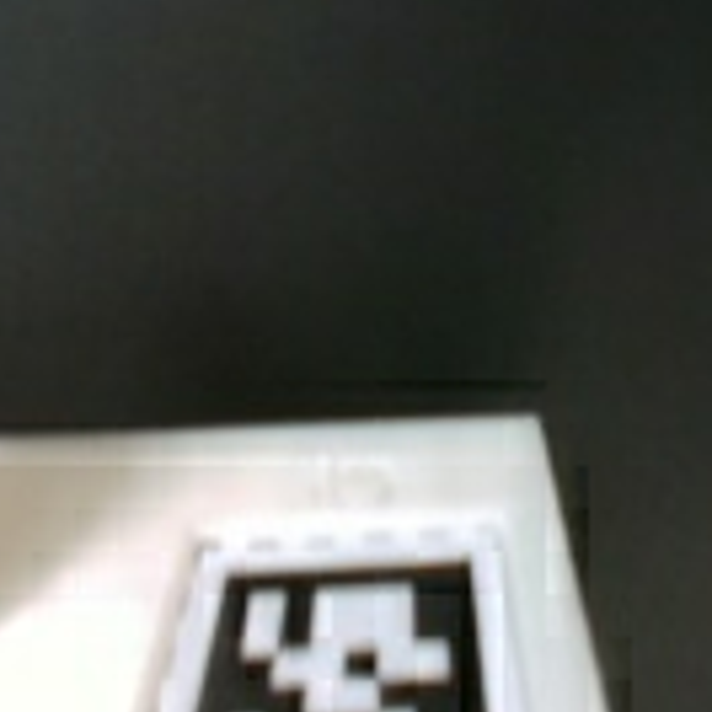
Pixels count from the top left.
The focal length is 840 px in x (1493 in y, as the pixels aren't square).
In three-dimensional space, how far apart are the point at (703,505) and the point at (157,420)? Answer in cm. Reply in plain English.
Answer:
Best guess: 7.0 cm.
Length of the straight line joining the point at (703,173) and the point at (538,173)? Answer in cm. Reply in plain English.
Answer:
Roughly 2.1 cm in a straight line.
I want to know how far the point at (495,125) is from the point at (580,93). Answer in cm. Reply in plain English.
Answer:
About 1.0 cm.
How far away from the viewer does the point at (538,173) sit? Answer in cm. Reply in plain English.
Answer:
Estimated at 10.1 cm.
what is distance of the point at (157,420) to the camera
Answer in cm. Reply in plain English.
Answer:
Looks like 10.5 cm.
Camera distance of the point at (104,109)? Answer in cm. Reply in plain English.
Answer:
Depth: 9.9 cm.
